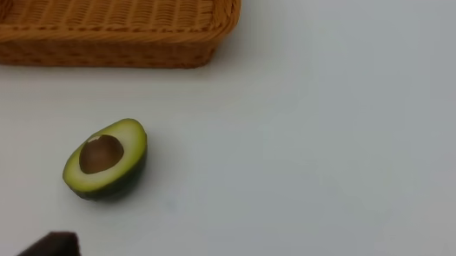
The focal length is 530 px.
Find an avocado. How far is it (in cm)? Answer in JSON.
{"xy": [108, 159], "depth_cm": 42.9}
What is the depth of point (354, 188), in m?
0.466
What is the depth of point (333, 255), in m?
0.421
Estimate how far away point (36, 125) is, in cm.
50.5
